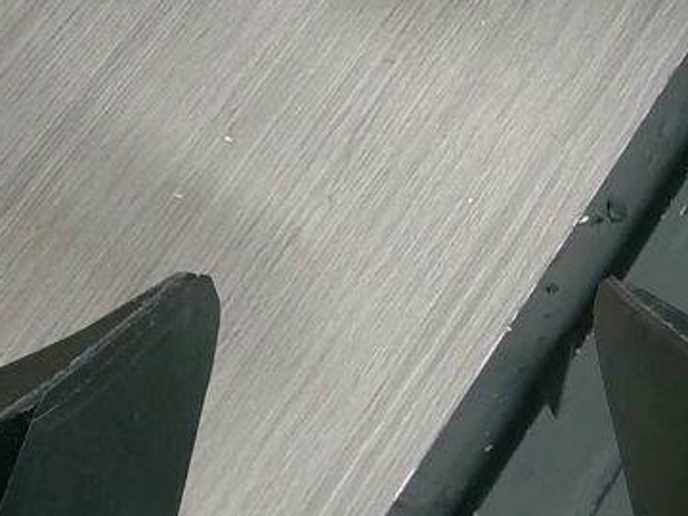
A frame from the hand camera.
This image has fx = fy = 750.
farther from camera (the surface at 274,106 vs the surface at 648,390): surface at 274,106
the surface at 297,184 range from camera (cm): 36
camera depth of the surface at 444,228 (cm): 38
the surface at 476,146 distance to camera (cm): 38
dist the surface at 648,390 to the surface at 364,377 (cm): 27
